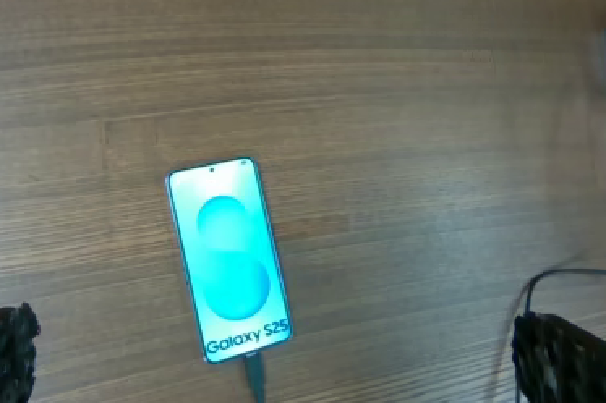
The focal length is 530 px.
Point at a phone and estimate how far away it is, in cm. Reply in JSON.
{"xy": [221, 214], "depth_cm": 39.9}
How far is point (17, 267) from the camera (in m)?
0.355
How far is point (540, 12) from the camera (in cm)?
54.4
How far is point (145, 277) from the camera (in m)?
0.382
